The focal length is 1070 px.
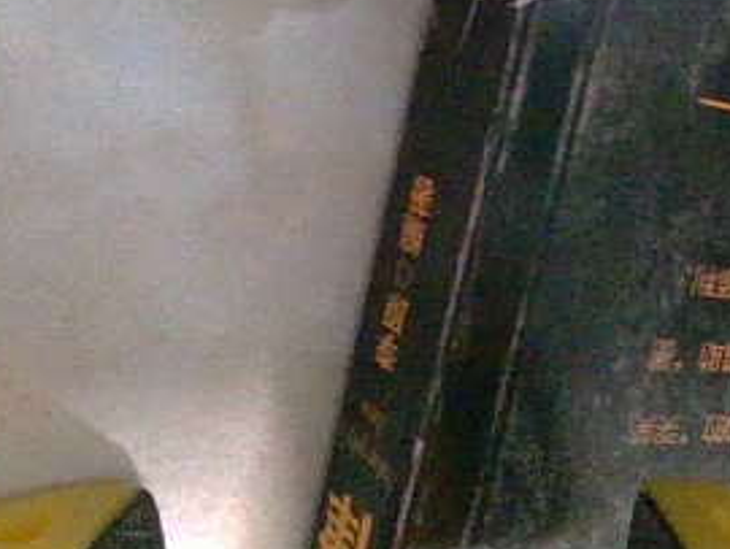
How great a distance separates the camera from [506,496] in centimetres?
10.0

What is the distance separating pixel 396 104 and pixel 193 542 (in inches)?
1.69

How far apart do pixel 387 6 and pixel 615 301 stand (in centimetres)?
3.4

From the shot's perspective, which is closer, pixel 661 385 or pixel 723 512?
pixel 723 512

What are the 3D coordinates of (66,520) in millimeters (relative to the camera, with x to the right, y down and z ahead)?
(-23, 18, 83)

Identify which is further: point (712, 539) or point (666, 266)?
point (666, 266)

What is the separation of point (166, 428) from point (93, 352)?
1.0cm

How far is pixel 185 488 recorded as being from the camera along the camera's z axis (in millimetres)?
96

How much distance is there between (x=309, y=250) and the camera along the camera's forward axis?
0.310 feet

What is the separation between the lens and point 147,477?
9.4cm

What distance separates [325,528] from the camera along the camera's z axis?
0.102 metres

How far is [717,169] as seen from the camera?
0.332 ft

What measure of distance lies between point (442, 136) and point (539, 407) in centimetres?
2.6

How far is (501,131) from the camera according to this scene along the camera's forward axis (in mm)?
87

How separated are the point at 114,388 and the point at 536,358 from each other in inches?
1.44

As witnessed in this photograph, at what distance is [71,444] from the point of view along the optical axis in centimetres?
8.9

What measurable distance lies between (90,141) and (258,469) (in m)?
0.034

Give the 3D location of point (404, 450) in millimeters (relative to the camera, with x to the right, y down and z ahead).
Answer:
(3, 15, 94)

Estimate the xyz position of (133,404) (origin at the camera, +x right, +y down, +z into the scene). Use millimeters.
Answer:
(-19, 11, 91)

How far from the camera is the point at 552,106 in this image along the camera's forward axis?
89 millimetres
